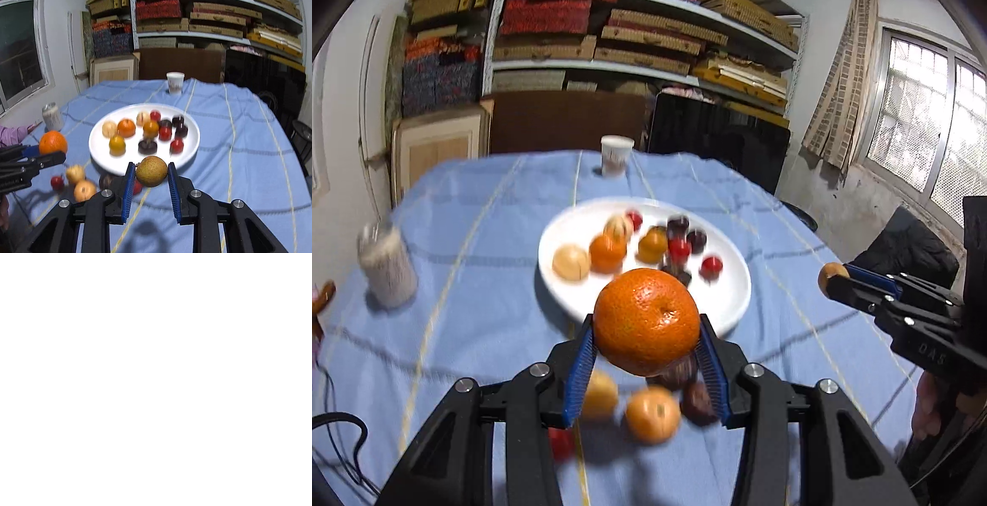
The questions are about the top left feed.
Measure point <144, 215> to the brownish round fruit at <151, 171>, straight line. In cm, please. About 13.4 cm
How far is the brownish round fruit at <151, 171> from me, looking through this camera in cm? About 11.5 cm
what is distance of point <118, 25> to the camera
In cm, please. About 151.9 cm
